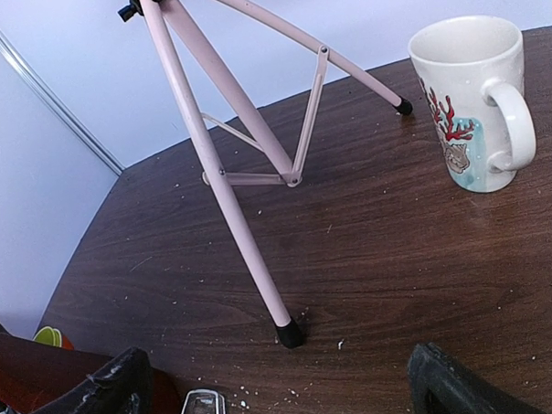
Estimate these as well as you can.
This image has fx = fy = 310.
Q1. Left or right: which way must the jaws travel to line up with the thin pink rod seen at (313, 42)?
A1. Going by the photo, right.

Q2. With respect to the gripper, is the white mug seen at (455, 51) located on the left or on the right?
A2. Right for the white mug seen at (455, 51).

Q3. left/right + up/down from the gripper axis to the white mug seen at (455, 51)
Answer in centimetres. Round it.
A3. You'd move 15 cm to the right and 12 cm up.

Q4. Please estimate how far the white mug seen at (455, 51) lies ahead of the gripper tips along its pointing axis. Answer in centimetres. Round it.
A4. 19 cm from the fingertips.

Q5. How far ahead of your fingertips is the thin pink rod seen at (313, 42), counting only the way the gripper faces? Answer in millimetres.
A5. The thin pink rod seen at (313, 42): 254 mm.

